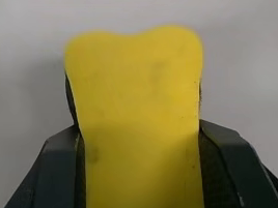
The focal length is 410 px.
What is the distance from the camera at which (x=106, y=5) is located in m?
0.141

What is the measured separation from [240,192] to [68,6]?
0.096 metres

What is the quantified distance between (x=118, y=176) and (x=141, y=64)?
2.8 cm

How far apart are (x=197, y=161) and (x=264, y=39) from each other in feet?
0.213

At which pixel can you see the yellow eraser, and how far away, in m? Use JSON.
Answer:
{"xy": [139, 131], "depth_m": 0.090}

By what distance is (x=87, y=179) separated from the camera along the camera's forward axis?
8.6 cm

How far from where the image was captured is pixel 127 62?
0.099m

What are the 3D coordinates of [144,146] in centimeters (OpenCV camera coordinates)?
(0.1, 0.9, 8.9)

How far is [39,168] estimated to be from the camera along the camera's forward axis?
2.88 inches

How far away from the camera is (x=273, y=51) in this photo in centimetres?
13.6

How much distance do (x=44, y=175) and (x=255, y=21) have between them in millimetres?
97

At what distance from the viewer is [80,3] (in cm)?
14.2

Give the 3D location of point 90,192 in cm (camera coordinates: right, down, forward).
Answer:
(-1.0, 1.8, 8.5)

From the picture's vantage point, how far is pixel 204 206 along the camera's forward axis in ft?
0.285

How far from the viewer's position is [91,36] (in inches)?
4.05
